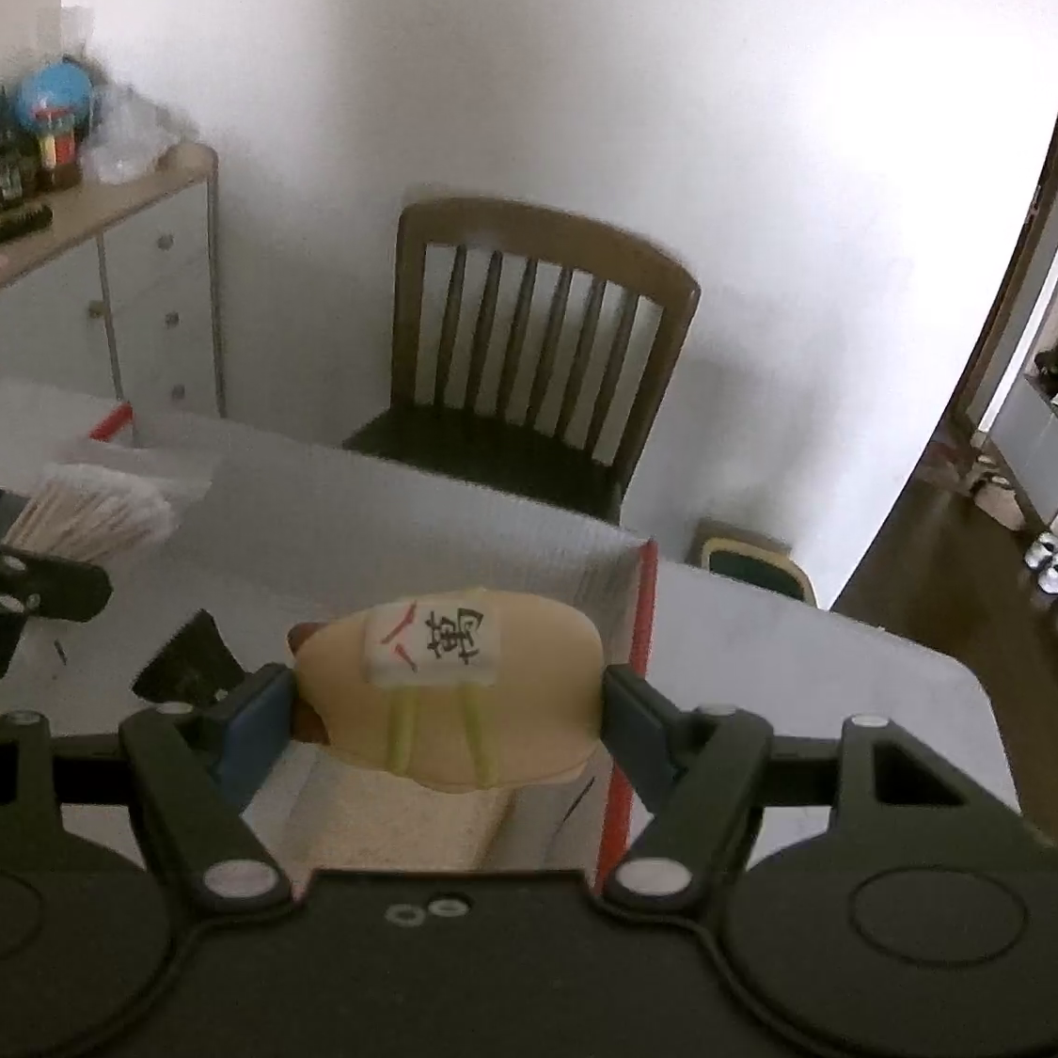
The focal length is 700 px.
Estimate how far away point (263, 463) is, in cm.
33.9
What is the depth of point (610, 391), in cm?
105.0
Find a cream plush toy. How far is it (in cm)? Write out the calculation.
Position in the image: (456, 681)
Edges: (301, 701), (601, 682)
Span in pixels = sqrt((601 - 301)**2 + (701 - 682)**2) = 301 px
Physical span ~ 6.0 cm
Distance from the camera = focal length * physical span / span in pixels = 700 * 6.0 / 301 = 14.0 cm
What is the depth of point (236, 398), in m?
1.313
